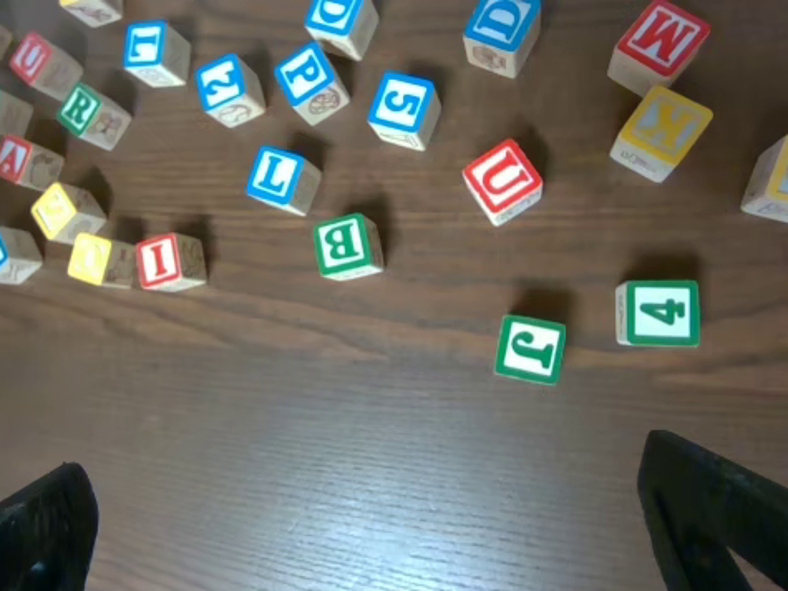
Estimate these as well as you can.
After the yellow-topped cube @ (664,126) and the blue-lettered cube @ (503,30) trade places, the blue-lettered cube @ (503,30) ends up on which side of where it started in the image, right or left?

right

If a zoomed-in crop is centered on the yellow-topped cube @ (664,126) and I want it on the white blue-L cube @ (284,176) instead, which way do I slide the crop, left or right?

left

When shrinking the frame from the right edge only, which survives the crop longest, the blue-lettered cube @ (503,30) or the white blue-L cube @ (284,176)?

the white blue-L cube

